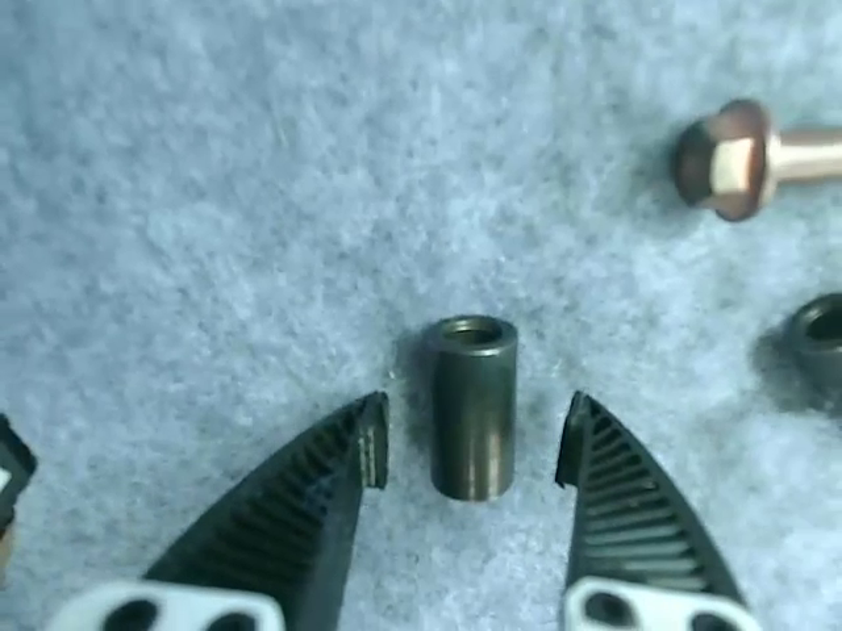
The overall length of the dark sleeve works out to four centimetres.
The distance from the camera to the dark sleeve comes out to eleven centimetres.
